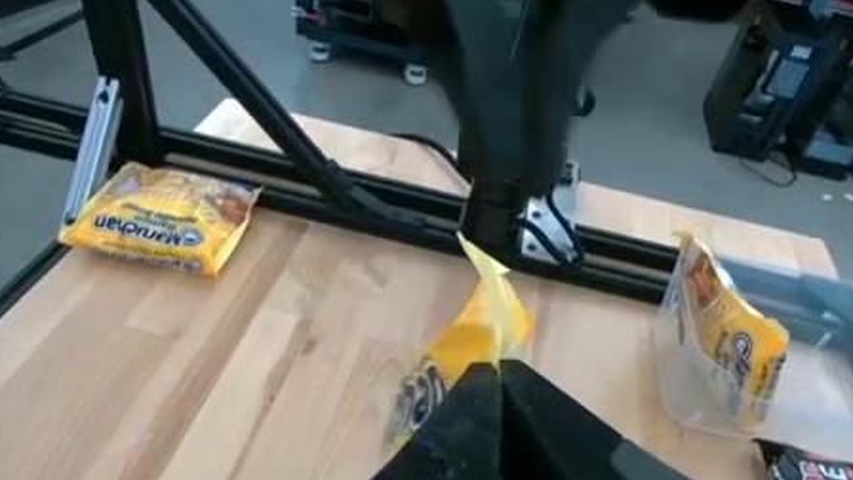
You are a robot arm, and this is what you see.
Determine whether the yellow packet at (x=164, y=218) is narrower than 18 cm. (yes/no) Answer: Yes.
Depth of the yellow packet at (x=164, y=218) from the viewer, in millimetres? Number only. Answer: 540
